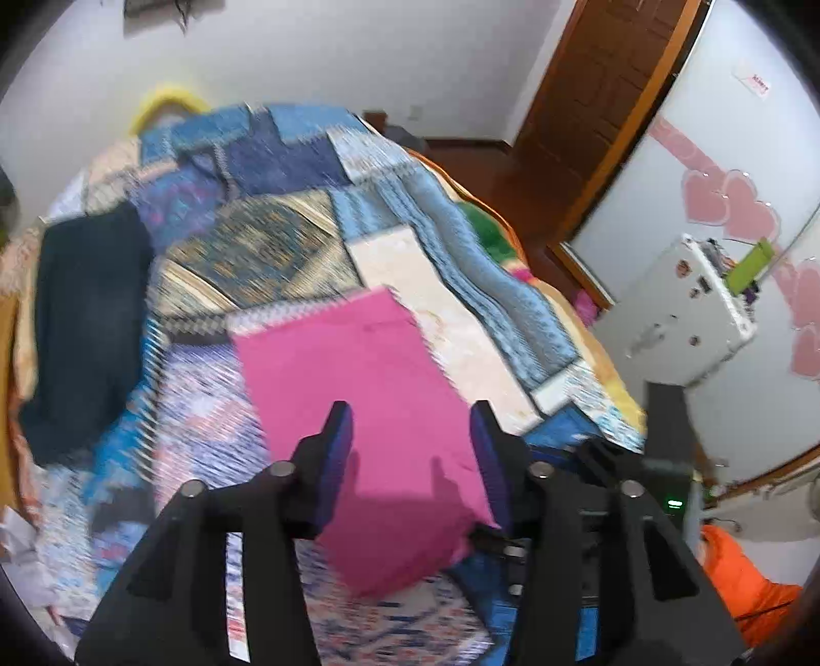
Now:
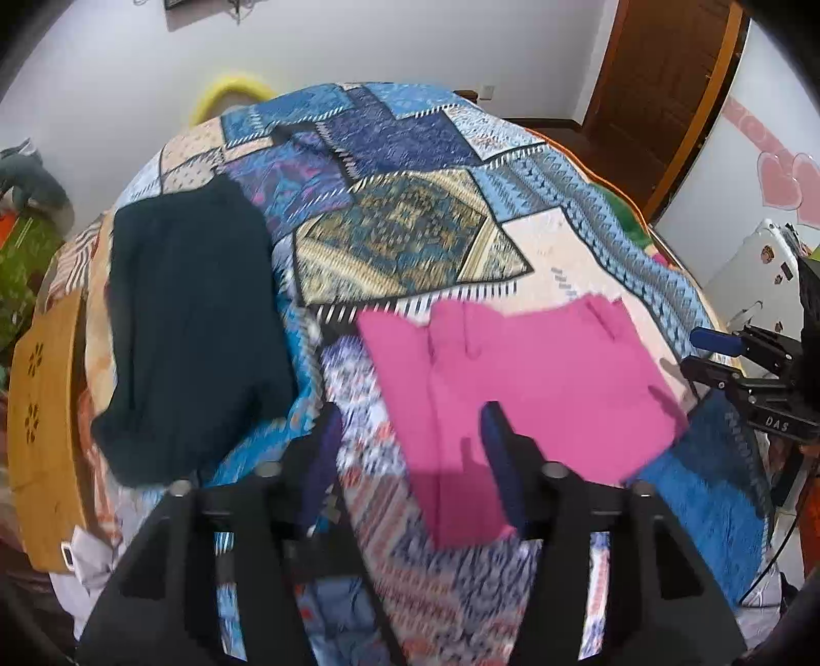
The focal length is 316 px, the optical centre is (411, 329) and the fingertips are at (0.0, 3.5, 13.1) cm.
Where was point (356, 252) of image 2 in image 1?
[202, 272]
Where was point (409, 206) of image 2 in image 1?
[256, 229]
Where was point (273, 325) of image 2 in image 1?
[133, 333]
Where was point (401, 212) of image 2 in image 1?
[248, 235]
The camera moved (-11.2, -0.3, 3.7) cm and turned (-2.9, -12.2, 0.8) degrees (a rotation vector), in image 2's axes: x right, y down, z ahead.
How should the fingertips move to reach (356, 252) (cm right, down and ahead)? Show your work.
In image 1: (202, 272)
Lens distortion: too large to triangulate
Estimated depth ≈ 28.7 cm
Right of the camera ≈ -5.1 cm
Down from the camera ≈ -7.2 cm
Offset = (right, down, depth) - fingertips = (-5.1, -7.2, 28.7) - (0.0, 3.5, 13.1) = (-5.1, -10.7, 15.6) cm
Between the fingers? no
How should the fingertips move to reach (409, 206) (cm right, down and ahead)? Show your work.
In image 1: (256, 229)
Lens distortion: too large to triangulate
Estimated depth ≈ 32.1 cm
Right of the camera ≈ -0.3 cm
Down from the camera ≈ -13.2 cm
Offset = (right, down, depth) - fingertips = (-0.3, -13.2, 32.1) - (0.0, 3.5, 13.1) = (-0.3, -16.7, 19.0) cm
Between the fingers? no
